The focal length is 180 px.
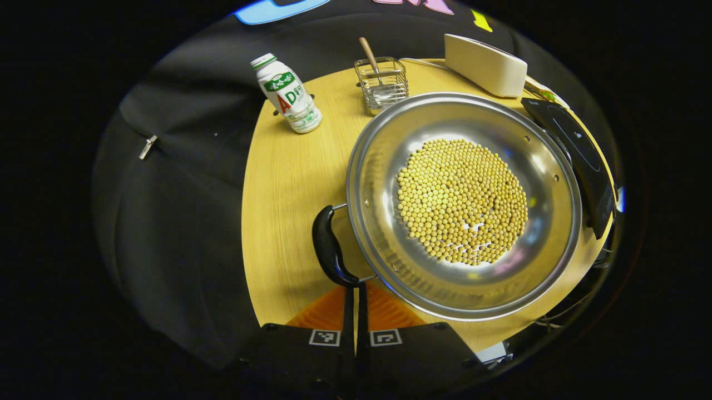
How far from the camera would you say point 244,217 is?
28.0 cm

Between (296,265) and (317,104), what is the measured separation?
38.7 cm

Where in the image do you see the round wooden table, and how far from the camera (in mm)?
(289, 183), 283 mm

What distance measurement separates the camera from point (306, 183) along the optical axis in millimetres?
276

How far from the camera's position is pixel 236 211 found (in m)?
0.670

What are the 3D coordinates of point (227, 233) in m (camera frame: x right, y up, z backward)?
(-0.510, -0.131, -0.569)

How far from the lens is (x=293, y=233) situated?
248 mm

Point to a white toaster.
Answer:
(484, 64)

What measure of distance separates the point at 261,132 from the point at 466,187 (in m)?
0.442

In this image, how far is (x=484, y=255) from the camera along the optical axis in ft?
0.495

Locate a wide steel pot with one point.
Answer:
(384, 166)

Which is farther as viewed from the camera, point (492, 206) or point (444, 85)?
point (444, 85)

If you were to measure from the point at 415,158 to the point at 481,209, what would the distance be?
108 mm

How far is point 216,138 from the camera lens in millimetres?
486

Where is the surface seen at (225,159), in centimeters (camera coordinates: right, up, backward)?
(-52.8, 20.7, -56.0)

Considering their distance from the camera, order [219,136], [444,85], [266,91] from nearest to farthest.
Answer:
[266,91] → [444,85] → [219,136]

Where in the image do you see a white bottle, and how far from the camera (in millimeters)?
[289,94], 218 millimeters

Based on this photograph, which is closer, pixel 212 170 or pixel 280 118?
pixel 280 118

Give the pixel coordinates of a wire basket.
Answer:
(382, 83)

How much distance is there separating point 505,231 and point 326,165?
27.7cm

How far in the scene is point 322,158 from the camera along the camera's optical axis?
0.288 metres

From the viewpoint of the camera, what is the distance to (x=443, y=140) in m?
0.200

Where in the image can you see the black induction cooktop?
(578, 147)
